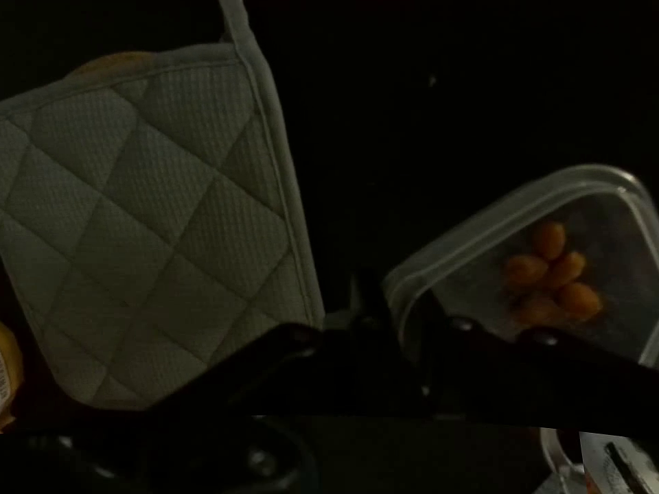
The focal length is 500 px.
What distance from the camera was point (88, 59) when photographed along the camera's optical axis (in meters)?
0.279

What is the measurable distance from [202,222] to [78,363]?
5.97 inches

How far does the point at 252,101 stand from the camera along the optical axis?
243mm

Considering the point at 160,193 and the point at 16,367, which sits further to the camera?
the point at 16,367

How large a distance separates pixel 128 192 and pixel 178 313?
76 mm

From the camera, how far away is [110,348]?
318mm

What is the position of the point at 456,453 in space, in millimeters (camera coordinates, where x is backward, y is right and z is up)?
(-86, 21, -35)

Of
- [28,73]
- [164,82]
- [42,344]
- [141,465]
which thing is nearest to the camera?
[141,465]

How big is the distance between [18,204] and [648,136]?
0.339m

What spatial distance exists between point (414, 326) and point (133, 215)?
19.5cm

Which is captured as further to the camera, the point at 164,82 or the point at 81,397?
the point at 81,397

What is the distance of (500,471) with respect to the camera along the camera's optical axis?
0.085 metres

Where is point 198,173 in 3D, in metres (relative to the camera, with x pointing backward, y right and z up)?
(-0.262, -0.069, 0.039)

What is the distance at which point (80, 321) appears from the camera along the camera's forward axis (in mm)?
319

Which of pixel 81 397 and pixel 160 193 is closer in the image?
pixel 160 193

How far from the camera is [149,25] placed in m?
0.265

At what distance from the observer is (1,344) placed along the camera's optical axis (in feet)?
1.167

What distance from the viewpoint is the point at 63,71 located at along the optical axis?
0.934ft

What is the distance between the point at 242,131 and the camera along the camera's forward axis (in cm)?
24.9

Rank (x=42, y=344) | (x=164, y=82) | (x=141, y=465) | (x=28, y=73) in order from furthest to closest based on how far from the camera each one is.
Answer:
(x=42, y=344), (x=28, y=73), (x=164, y=82), (x=141, y=465)

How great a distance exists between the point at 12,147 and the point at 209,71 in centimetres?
14.0

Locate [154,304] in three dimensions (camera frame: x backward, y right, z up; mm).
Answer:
(-296, -106, -34)

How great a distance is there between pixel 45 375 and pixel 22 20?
0.249 metres
